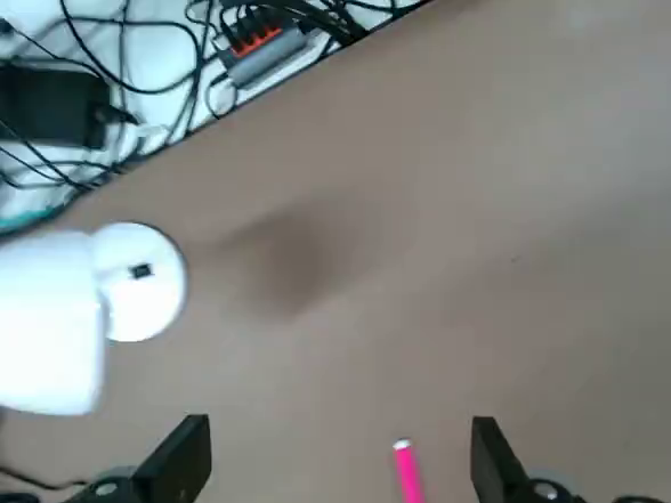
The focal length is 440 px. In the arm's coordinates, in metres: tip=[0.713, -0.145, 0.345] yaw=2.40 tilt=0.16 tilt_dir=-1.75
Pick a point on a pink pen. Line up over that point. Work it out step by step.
Pink pen: at (414, 502)
Where the gripper would land: (391, 326)
Offset right in the image ≈ 0.026 m
Offset up in the image ≈ -0.197 m
Image right, in the arm's axes = (cos(yaw), sin(yaw)) = (cos(2.40), sin(2.40)) = (-0.737, 0.675)
Image up, in the arm's axes = (-sin(yaw), cos(yaw)) = (-0.675, -0.737)
Move = offset right × image right + offset up × image up = 0.026 × (-0.737, 0.675) + (-0.197) × (-0.675, -0.737) = (0.114, 0.163) m
Target = tip + move = (0.713, -0.145) + (0.114, 0.163) = (0.827, 0.018) m
Length of the move = √(0.114² + 0.163²) = 0.199 m
Lined up already (within 0.02 m)? 0.199 ≥ 0.02, so no
